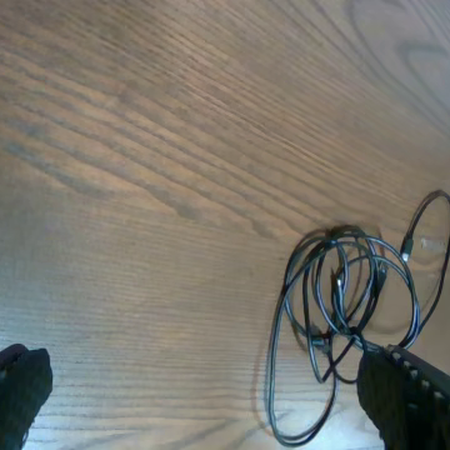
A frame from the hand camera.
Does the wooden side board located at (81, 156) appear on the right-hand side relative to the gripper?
No.
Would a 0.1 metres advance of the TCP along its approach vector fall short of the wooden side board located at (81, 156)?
Yes.
